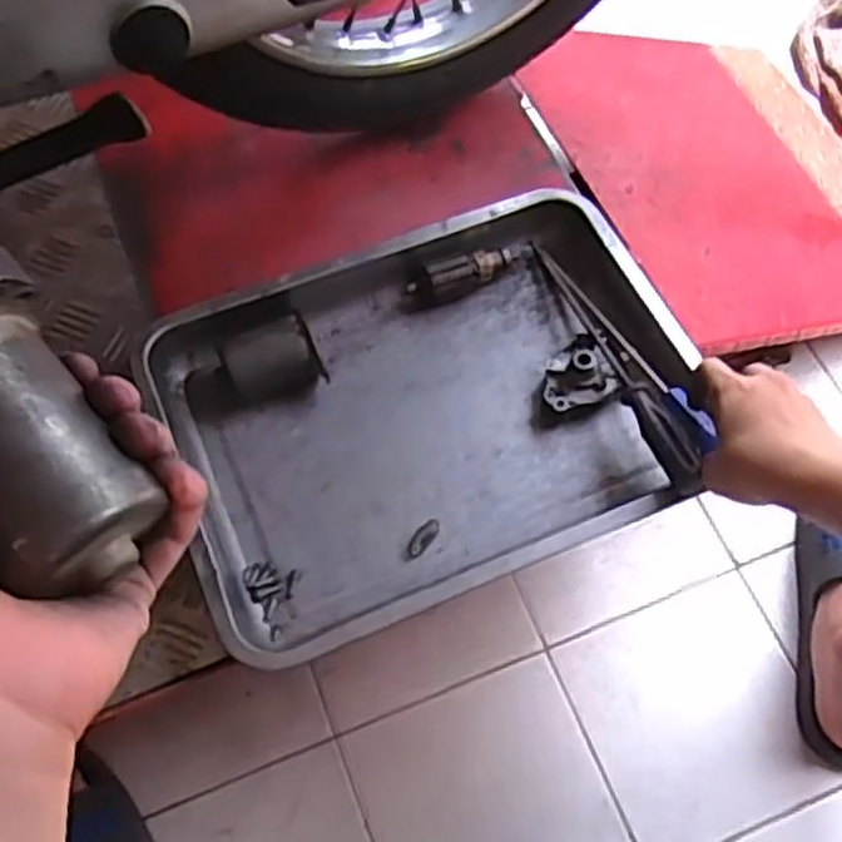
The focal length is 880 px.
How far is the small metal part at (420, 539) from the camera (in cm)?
63.2
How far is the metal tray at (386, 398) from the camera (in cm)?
66.7
